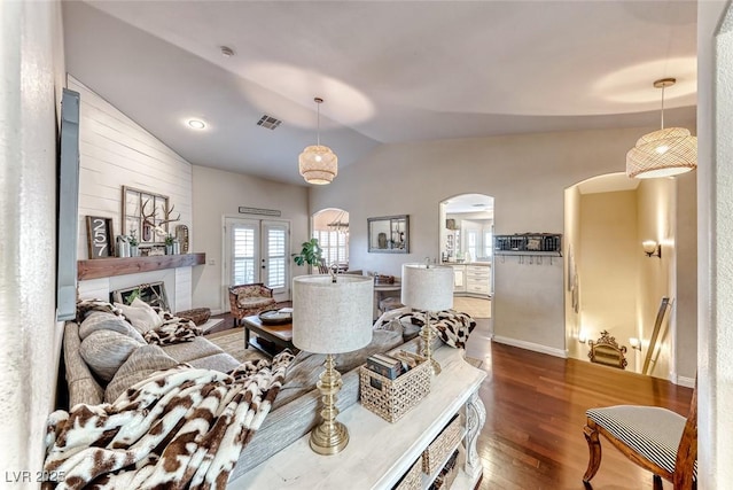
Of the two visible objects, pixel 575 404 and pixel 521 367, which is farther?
pixel 521 367

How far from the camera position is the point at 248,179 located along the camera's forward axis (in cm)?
586

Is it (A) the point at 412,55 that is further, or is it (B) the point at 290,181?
(B) the point at 290,181

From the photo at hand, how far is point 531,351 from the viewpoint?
12.0 ft

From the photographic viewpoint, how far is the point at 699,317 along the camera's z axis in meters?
0.78

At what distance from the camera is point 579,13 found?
161cm

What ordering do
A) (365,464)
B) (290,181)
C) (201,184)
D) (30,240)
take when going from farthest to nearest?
(290,181) > (201,184) > (365,464) > (30,240)

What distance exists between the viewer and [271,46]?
2.29 m

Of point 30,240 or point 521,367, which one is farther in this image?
point 521,367

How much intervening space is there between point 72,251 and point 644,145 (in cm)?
355

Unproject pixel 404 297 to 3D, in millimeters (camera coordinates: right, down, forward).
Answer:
(223, 310, 1663)

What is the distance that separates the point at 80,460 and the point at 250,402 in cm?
38

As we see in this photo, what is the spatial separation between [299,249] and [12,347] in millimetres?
6569

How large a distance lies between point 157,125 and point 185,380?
4247mm

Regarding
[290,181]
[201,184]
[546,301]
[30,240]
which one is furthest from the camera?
[290,181]

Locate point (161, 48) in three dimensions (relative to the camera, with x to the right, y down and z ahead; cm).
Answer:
(-189, -181, 260)

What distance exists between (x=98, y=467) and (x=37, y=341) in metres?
0.40

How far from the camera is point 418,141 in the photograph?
15.4ft

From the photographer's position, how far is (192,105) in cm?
348

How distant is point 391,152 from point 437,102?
2261 mm

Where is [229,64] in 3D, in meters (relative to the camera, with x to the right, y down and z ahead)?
(-1.31, -1.73, 2.71)

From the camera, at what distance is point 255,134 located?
14.0 feet

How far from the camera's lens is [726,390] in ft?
2.21
